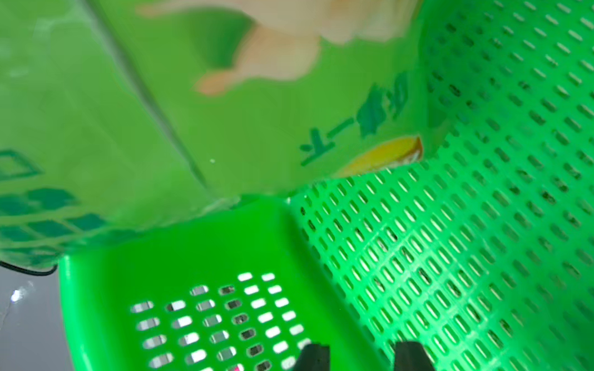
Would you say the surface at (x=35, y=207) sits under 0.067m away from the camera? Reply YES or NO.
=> NO.
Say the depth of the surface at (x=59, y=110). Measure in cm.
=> I'd say 7.9cm.
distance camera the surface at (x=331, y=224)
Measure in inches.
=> The surface at (x=331, y=224) sits about 7.7in away.
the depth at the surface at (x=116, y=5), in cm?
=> The surface at (x=116, y=5) sits about 6.9cm away.
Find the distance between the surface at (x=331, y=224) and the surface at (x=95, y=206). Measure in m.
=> I get 0.119m.
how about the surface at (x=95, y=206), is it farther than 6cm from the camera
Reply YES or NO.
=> YES.
